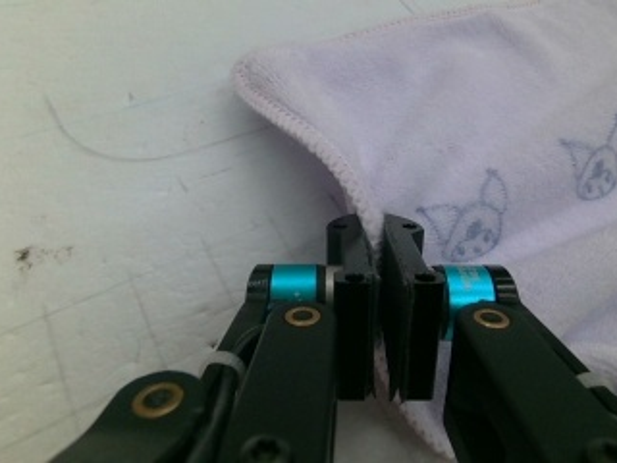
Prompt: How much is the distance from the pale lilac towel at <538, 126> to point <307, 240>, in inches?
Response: They're about 4.0 in apart.

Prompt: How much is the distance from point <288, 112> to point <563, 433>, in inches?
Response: They're about 3.9 in apart.

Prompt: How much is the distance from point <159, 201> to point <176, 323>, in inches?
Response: They're about 1.4 in apart.

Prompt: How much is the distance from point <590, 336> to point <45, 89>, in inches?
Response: They're about 6.8 in apart.

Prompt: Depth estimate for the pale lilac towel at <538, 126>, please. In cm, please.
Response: Around 15.1 cm.

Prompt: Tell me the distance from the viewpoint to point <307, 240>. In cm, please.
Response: 11.8 cm, roughly.

